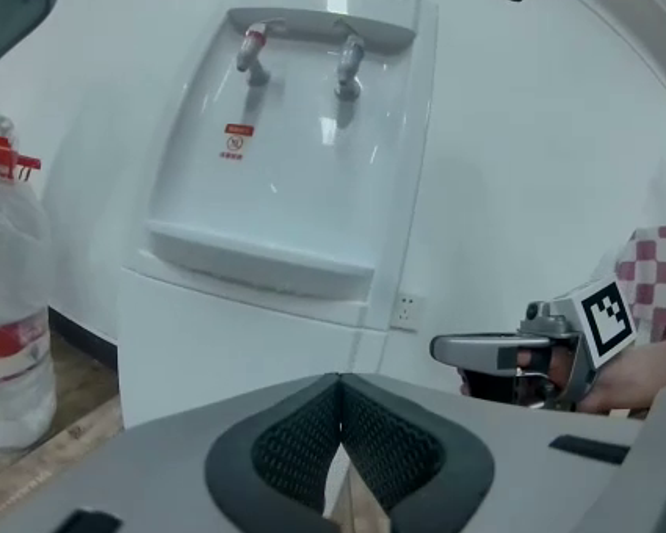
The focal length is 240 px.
1. the depth at the drip tray near [256, 261]? In m, please. Answer in JSON.
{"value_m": 0.188}
2. the depth at point [390, 60]? In m, please. Answer in JSON.
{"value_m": 0.228}
3. the depth at point [381, 55]? In m, please. Answer in JSON.
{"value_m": 0.230}
4. the depth at point [436, 460]? In m, please. Answer in JSON.
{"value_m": 0.050}
5. the depth at point [201, 105]? In m, please. Answer in JSON.
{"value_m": 0.223}
6. the depth at point [390, 449]? In m, please. Answer in JSON.
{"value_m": 0.069}
